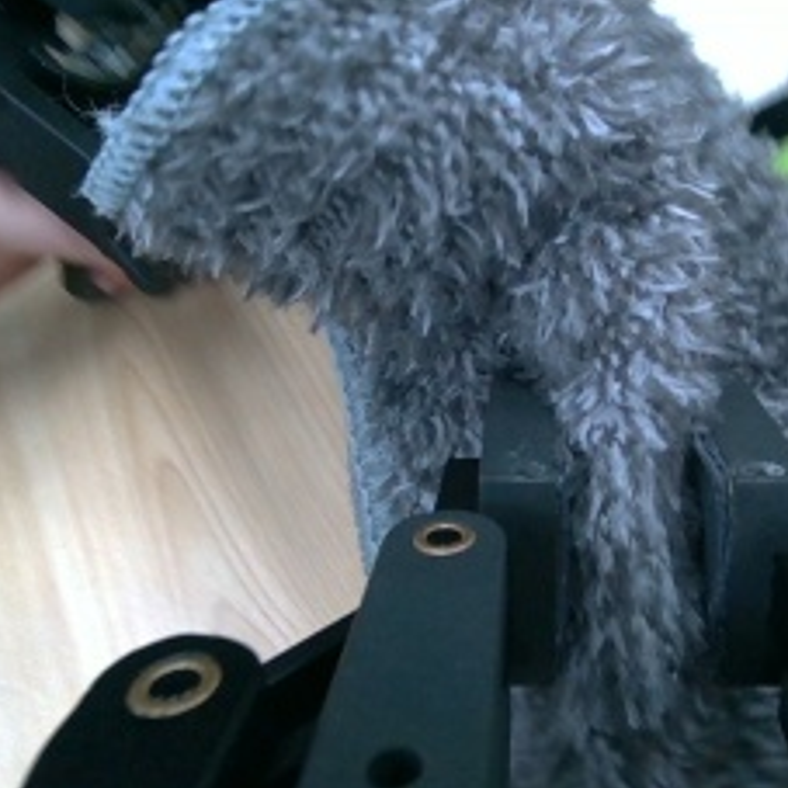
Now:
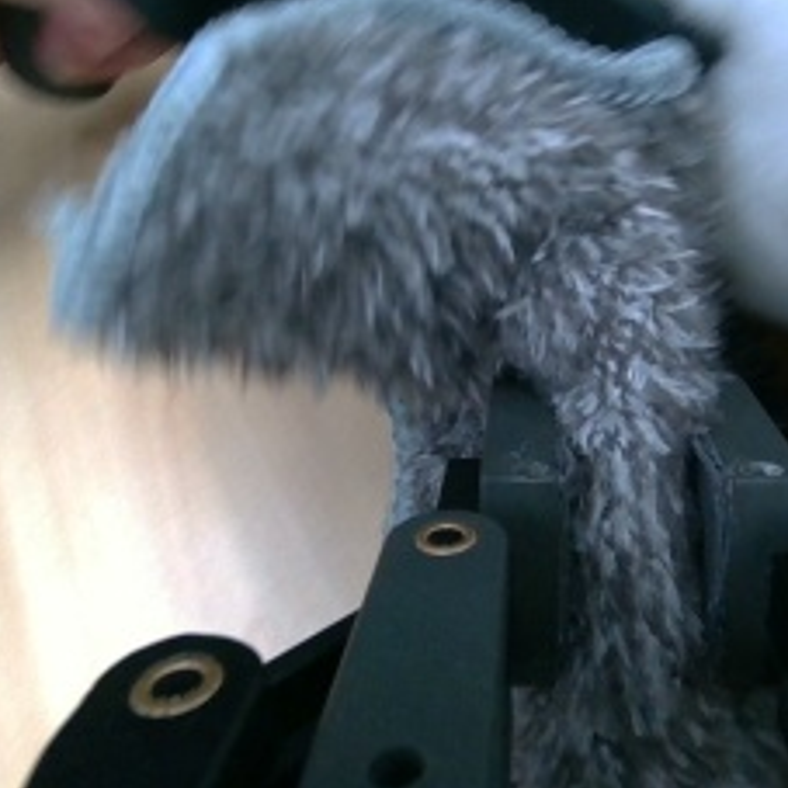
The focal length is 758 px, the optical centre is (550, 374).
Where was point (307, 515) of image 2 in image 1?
[255, 533]
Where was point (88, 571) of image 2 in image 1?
[109, 585]
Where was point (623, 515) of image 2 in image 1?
moved
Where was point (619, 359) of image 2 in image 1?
moved
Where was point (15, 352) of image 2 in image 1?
[54, 448]
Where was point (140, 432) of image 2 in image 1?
[142, 492]
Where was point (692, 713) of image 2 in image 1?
moved
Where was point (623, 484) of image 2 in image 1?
moved
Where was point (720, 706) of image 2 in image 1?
moved
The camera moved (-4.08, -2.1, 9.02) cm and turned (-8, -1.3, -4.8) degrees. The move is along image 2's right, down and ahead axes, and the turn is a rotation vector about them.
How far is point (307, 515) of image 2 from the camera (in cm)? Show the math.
In image 1: (255, 533)
Lens distortion: small
With the camera's turn undone = (255, 533) rotated by (8, 1.3, 4.8) degrees = (272, 400)
Parallax in y = 400 - 515 = -115 px
Pixels from centre = 400 - 374 = 26 px
Depth = (focal length * move down - pixels from centre * move ahead) / parallax = (758 * (-2.1) - 26 * 9.02) / (-115) = (-1591.8 - 234.52) / (-115) = -1826.32 / (-115) = 15.9 cm
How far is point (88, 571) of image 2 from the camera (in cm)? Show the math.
In image 1: (109, 585)
Lens distortion: small
With the camera's turn undone = (109, 585) rotated by (8, 1.3, 4.8) degrees = (131, 438)
Parallax in y = 438 - 571 = -133 px
Pixels from centre = 438 - 374 = 64 px
Depth = (focal length * move down - pixels from centre * move ahead) / parallax = (758 * (-2.1) - 64 * 9.02) / (-133) = (-1591.8 - 577.28) / (-133) = -2169.08 / (-133) = 16.3 cm
